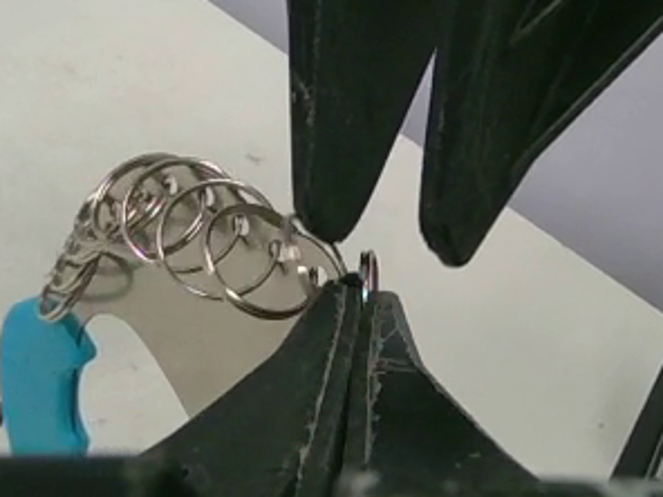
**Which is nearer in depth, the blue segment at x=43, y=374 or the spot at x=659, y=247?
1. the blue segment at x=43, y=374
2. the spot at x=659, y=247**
1

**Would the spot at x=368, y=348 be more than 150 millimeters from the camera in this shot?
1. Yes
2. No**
2

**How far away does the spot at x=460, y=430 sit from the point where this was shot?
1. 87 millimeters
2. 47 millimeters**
1

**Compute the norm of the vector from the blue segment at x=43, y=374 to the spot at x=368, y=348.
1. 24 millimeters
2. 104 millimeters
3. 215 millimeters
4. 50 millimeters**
2

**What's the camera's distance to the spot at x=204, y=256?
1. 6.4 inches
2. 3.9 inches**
1

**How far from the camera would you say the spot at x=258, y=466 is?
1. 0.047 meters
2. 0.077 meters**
2

